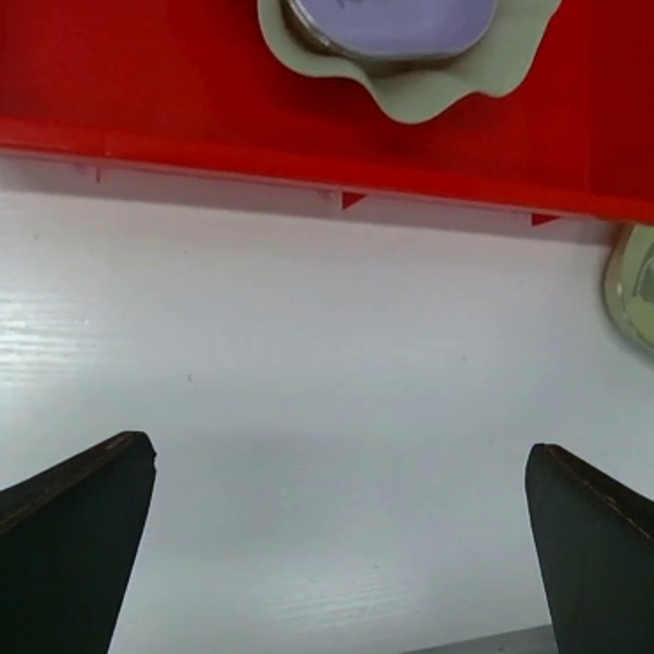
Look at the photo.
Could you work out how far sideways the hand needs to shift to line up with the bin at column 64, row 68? 15.9 cm left
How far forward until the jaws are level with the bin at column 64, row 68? About 28.2 cm
